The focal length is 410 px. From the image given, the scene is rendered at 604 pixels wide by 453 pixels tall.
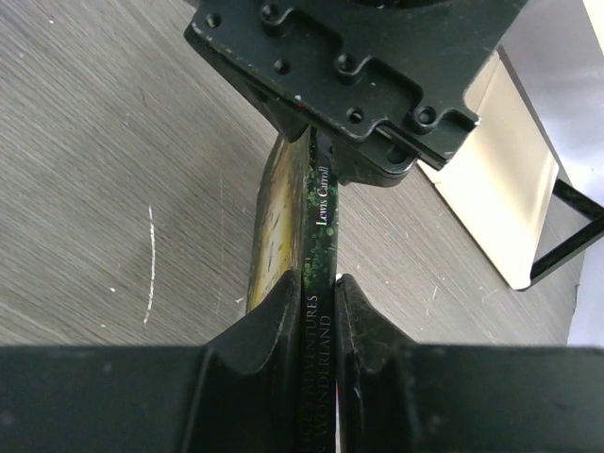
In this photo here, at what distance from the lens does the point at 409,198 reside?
463mm

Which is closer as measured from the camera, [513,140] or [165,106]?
[165,106]

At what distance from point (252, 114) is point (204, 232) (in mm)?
109

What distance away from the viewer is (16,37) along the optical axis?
25.3 cm

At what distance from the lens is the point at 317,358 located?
0.113 m

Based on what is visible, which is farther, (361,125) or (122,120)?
(122,120)

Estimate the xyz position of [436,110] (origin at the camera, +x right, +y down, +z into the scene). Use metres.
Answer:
(0.029, -0.025, 0.087)

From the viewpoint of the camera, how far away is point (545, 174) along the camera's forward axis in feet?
2.092

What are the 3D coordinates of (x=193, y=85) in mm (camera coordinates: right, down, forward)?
(-82, -108, 318)

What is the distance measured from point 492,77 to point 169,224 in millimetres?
492

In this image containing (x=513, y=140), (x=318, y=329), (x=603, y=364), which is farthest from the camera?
(x=513, y=140)

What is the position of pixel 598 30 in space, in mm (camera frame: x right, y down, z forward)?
(205, -135, 269)

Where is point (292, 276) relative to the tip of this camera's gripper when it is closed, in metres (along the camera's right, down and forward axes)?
(-0.009, -0.004, -0.019)

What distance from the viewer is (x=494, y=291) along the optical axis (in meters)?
0.559

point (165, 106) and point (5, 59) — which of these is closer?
point (5, 59)

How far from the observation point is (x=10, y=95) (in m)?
0.249

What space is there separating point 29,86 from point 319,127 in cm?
23.6

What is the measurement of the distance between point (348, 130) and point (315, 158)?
3.0 cm

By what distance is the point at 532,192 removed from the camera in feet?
1.971

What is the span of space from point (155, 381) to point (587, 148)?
899 mm

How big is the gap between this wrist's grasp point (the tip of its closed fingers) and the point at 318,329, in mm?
34

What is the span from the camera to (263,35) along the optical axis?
0.096m

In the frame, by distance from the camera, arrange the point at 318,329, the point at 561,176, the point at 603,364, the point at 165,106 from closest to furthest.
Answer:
the point at 603,364
the point at 318,329
the point at 165,106
the point at 561,176

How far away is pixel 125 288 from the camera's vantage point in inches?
10.88

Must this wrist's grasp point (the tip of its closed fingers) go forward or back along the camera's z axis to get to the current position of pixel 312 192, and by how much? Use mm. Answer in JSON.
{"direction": "back", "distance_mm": 24}

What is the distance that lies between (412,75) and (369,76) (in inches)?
0.41

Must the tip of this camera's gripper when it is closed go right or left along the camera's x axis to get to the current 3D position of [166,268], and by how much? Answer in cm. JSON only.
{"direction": "left", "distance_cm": 10.1}
